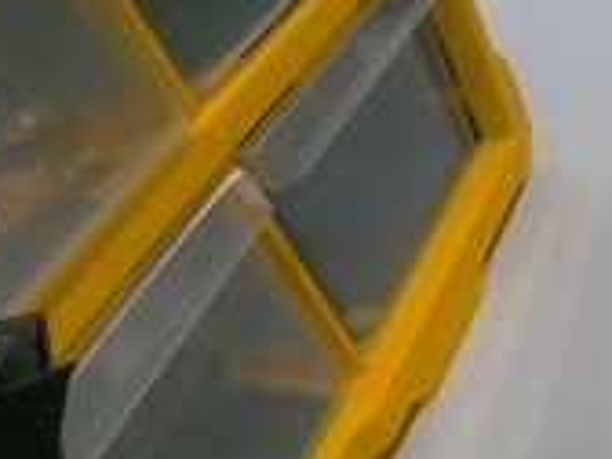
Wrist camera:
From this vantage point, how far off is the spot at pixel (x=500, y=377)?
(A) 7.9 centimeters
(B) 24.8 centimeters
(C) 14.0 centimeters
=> B
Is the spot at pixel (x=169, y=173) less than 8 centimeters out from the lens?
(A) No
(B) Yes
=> A
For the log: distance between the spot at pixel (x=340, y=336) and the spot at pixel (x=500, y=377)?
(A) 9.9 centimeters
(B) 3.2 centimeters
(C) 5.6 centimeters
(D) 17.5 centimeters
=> C
